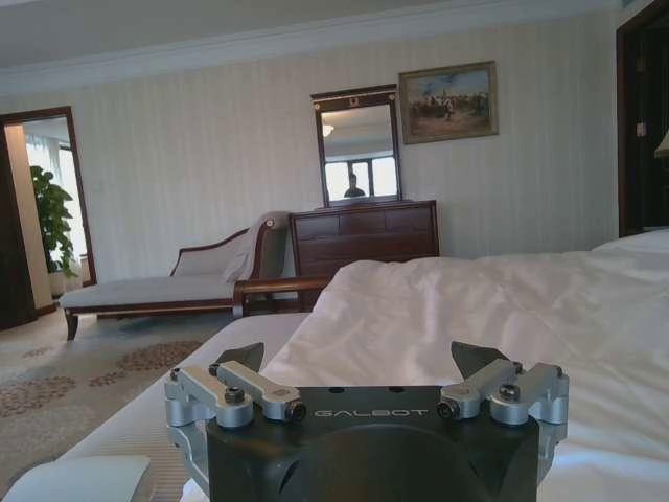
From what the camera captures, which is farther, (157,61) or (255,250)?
(157,61)

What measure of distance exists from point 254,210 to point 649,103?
132.04 inches

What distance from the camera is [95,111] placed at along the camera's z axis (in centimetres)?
388.0

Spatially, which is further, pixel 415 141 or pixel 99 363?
pixel 415 141

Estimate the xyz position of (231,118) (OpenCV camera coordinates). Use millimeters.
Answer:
(-963, -1255, 3754)

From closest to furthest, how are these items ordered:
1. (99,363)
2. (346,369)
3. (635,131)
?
(346,369)
(99,363)
(635,131)

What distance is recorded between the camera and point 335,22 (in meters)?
3.54

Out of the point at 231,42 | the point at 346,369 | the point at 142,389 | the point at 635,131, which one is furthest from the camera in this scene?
the point at 231,42

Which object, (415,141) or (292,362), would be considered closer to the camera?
(292,362)

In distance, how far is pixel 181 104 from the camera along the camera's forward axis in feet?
12.42

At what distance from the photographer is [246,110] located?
12.239 ft

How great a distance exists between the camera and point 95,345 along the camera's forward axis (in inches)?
123.23

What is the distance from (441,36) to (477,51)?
1.079 ft

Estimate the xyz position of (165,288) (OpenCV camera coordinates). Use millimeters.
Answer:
(-1359, 255, 3260)

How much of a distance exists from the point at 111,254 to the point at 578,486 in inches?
173.46

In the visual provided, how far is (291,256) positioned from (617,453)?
3.31m

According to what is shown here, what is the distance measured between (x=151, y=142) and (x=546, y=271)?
371.5cm

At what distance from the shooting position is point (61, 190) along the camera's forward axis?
4897mm

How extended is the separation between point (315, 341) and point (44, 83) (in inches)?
180.45

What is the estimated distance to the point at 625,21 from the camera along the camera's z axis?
10.364 feet

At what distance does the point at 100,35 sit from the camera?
3.39 meters

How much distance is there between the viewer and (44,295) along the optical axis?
4.48 meters

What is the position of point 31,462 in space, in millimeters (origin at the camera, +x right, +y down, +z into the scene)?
(-1195, 811, 1599)
